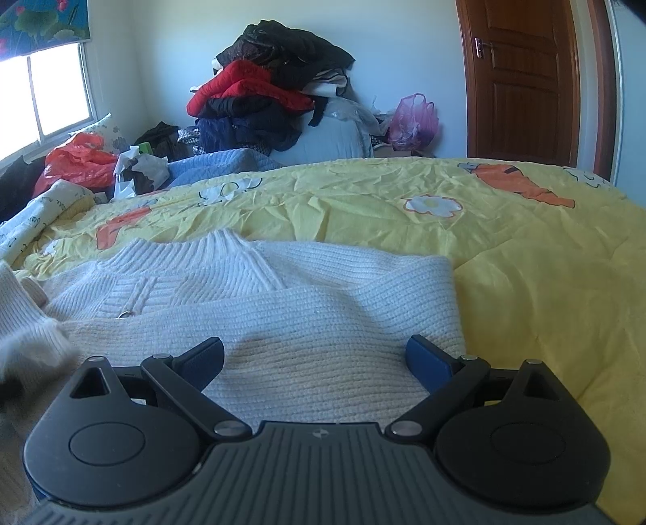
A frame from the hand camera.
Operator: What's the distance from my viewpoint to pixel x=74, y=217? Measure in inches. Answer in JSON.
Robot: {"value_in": 20.0}
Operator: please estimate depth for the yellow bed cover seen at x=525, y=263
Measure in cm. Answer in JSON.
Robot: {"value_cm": 18.6}
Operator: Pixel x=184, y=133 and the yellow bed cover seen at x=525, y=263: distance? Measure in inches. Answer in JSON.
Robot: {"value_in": 66.1}
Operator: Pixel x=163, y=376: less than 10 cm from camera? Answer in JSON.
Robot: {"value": true}
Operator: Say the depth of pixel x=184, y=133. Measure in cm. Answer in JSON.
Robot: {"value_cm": 140.2}
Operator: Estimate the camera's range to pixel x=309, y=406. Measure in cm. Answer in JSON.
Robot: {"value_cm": 12.1}
